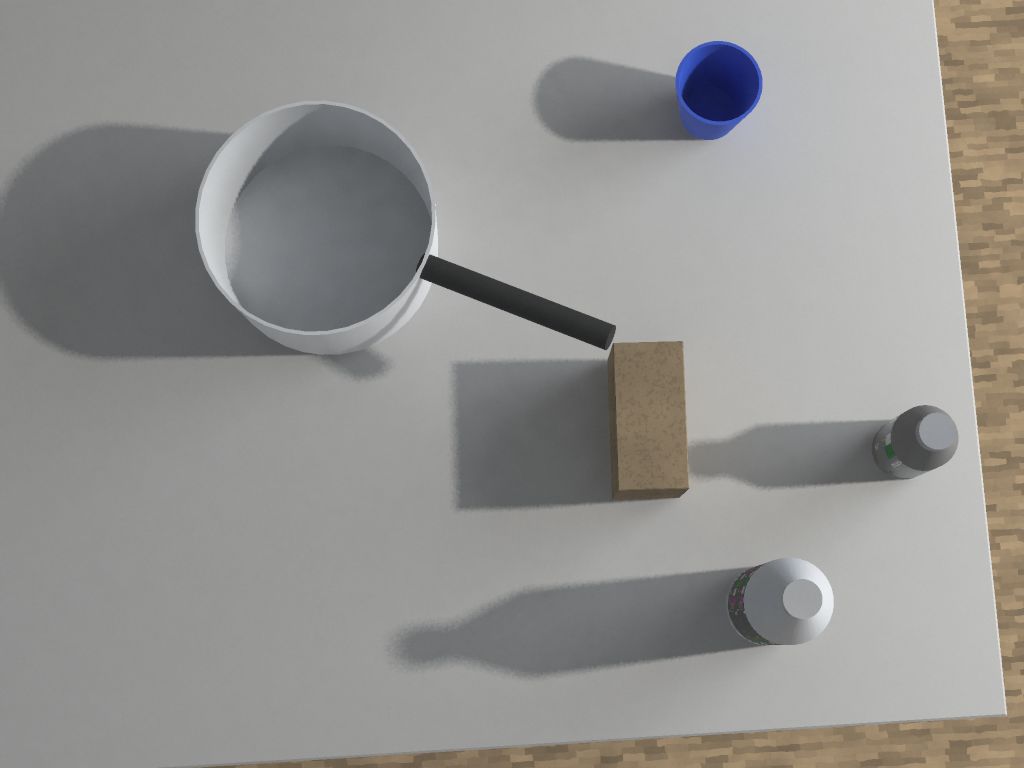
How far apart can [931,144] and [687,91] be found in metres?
0.23

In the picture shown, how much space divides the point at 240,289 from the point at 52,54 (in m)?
0.28

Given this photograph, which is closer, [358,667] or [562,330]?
[562,330]

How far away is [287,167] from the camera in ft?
5.14

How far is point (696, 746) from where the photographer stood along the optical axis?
2.32 meters

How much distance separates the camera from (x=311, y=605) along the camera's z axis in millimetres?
1512

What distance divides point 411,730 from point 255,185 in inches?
19.75

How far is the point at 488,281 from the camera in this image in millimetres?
1428

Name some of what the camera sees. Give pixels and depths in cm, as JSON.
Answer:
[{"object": "pot", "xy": [338, 234], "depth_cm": 155.7}, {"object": "cup", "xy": [716, 88], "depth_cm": 157.6}]

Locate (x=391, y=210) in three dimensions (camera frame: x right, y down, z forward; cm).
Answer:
(-10.8, -15.5, 156.0)

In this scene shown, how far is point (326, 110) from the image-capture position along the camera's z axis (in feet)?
4.84

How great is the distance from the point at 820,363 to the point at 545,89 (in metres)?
0.35

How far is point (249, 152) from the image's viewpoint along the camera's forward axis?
1.51 meters

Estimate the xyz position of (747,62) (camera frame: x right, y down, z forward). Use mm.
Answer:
(204, -278, 1506)

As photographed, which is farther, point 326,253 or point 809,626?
point 326,253

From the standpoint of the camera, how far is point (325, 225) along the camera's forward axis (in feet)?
5.11

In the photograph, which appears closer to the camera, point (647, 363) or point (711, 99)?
point (647, 363)

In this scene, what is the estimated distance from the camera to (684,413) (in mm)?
1443
